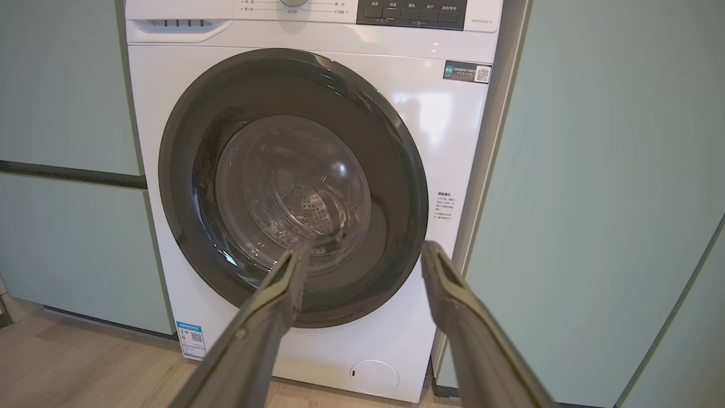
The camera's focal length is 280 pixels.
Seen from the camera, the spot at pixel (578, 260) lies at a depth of 48.8 centimetres.
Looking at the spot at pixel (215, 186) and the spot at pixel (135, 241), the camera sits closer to the spot at pixel (215, 186).
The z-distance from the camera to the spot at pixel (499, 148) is 43.9 centimetres.
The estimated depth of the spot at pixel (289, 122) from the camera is 46.2 centimetres.
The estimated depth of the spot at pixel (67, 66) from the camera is 48.6 centimetres.
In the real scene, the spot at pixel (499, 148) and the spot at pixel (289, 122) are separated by 34.4 centimetres, point to point.
